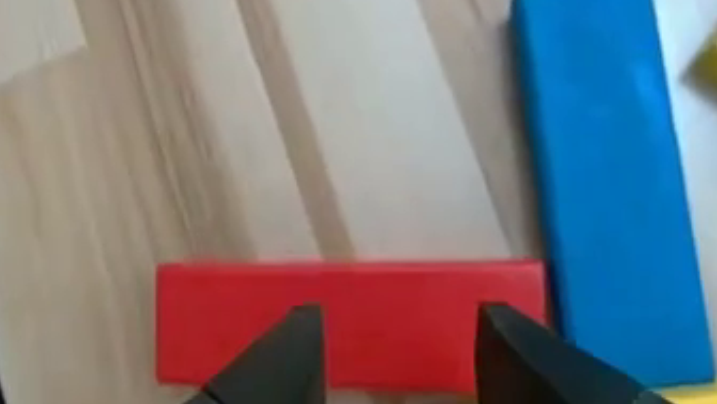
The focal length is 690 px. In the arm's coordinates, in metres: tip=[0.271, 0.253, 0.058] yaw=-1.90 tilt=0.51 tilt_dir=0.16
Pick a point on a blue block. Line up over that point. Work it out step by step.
Blue block: pixel (613, 167)
Spot straight below the gripper: (429, 316)
Gap right in the picture: about 0.039 m
Gap up in the picture: about 0.031 m
Picture right, in the arm's axes = (cos(yaw), sin(yaw)) = (cos(-1.90), sin(-1.90)) = (-0.323, -0.946)
Picture up, in the arm's axes = (-sin(yaw), cos(yaw)) = (0.946, -0.323)
Move = gap right * picture right + gap up * picture up = 0.039 * (-0.323, -0.946) + 0.031 * (0.946, -0.323) = (0.017, -0.047) m
Goal = tip + move = (0.271, 0.253) + (0.017, -0.047) = (0.288, 0.206) m
Distance to move = sqrt(0.017^2 + (-0.047)^2) = 0.050 m
Already lined up (within 0.02 m)? 0.050 >= 0.02, so no
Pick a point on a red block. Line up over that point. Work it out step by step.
Red block: pixel (353, 325)
Spot straight below the gripper: (429, 316)
Gap right in the picture: about -0.017 m
Gap up in the picture: about -0.003 m
Picture right, in the arm's axes = (cos(yaw), sin(yaw)) = (cos(-1.90), sin(-1.90)) = (-0.323, -0.946)
Picture up, in the arm's axes = (-sin(yaw), cos(yaw)) = (0.946, -0.323)
Move = gap right * picture right + gap up * picture up = -0.017 * (-0.323, -0.946) + (-0.003) * (0.946, -0.323) = (0.003, 0.017) m
Goal = tip + move = (0.271, 0.253) + (0.003, 0.017) = (0.274, 0.270) m
Distance to move = sqrt(0.003^2 + 0.017^2) = 0.017 m
Already lined up (within 0.02 m)? 0.017 < 0.02, so yes
